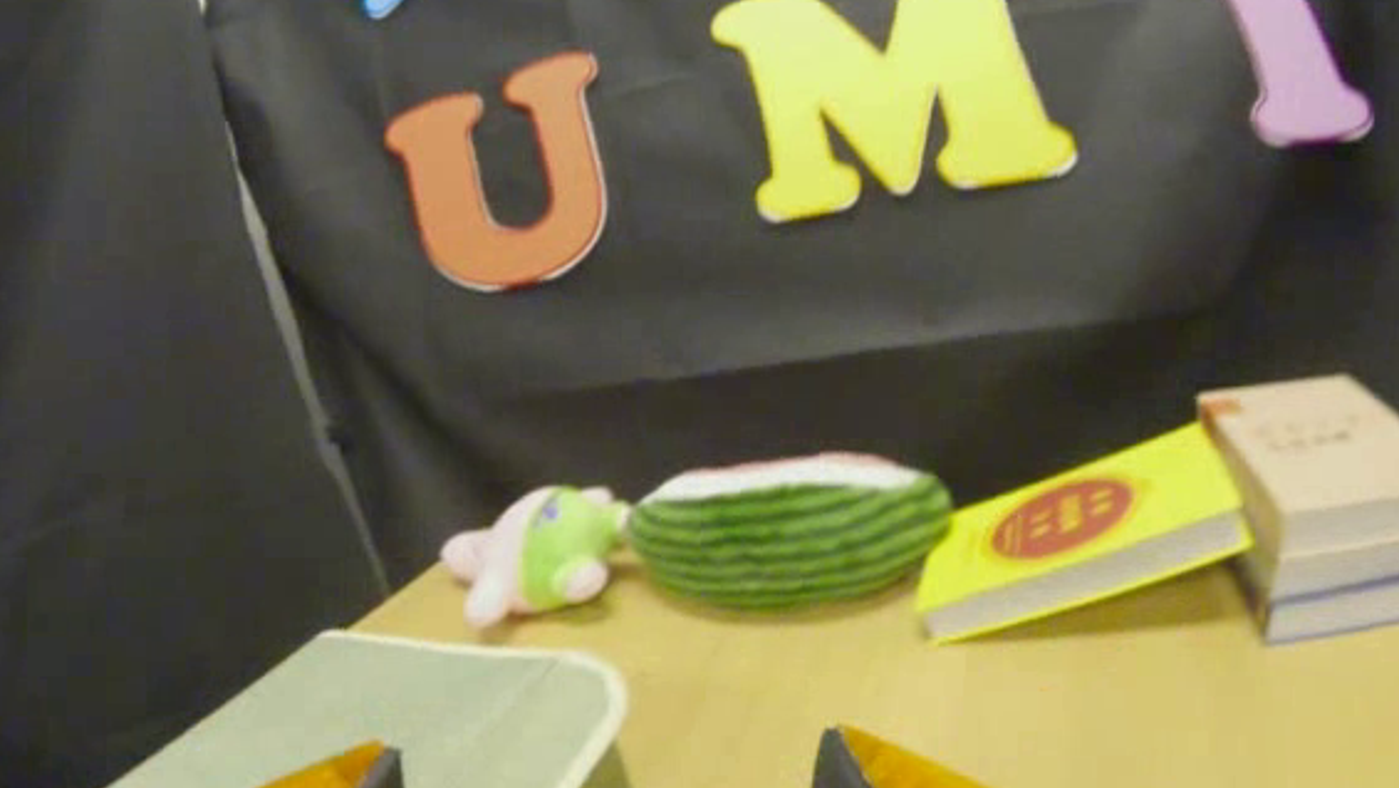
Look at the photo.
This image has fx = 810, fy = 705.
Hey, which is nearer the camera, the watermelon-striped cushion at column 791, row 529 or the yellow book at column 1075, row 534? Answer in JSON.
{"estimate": "yellow book"}
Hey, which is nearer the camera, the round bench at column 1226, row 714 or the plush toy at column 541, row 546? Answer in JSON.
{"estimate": "round bench"}
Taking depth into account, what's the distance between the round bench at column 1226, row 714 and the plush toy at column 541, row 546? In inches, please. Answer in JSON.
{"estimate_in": 24.6}
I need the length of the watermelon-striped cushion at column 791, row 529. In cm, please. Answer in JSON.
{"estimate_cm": 29.6}
